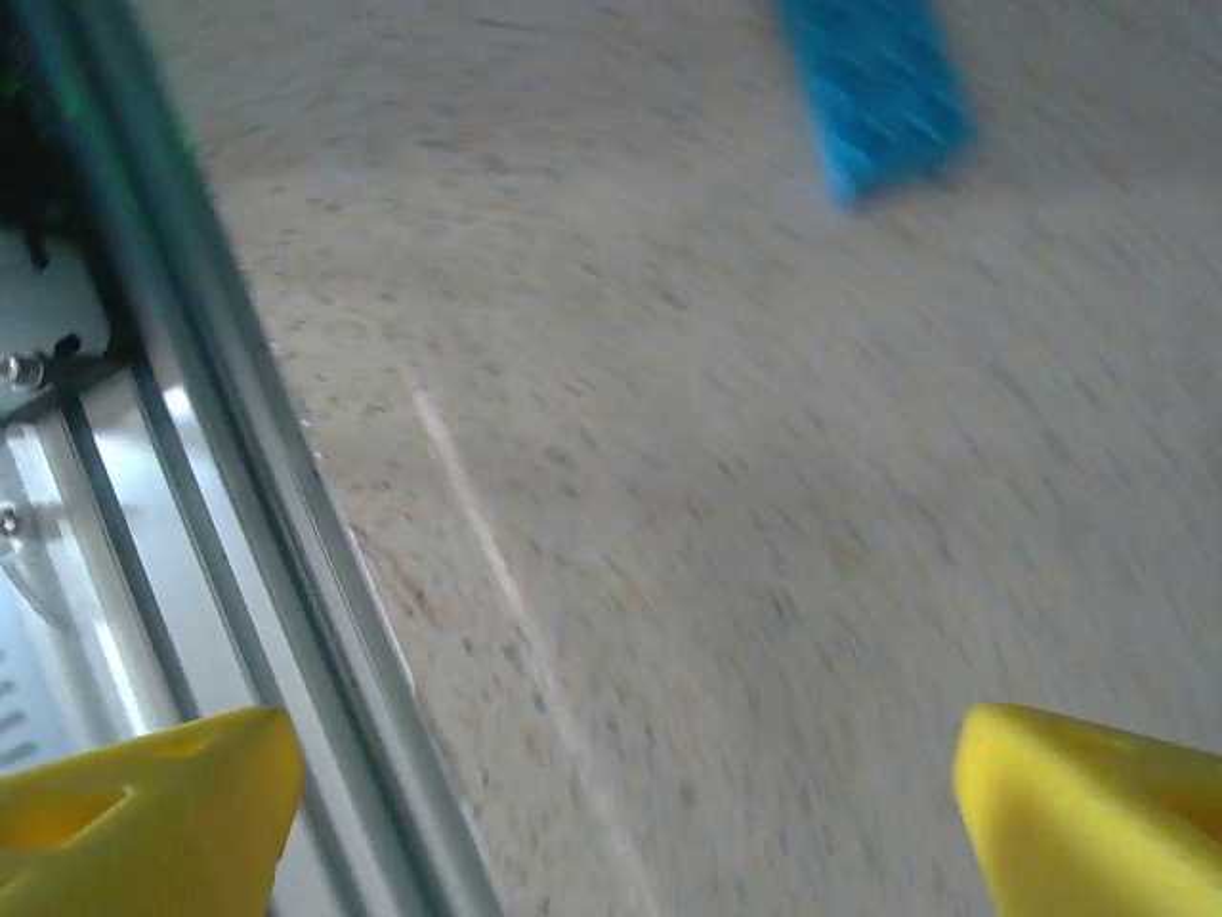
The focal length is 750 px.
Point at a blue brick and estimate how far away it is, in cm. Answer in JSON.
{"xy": [875, 71], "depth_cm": 17.7}
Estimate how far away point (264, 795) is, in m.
0.085
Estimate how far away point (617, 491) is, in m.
0.209
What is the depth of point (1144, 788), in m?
0.068
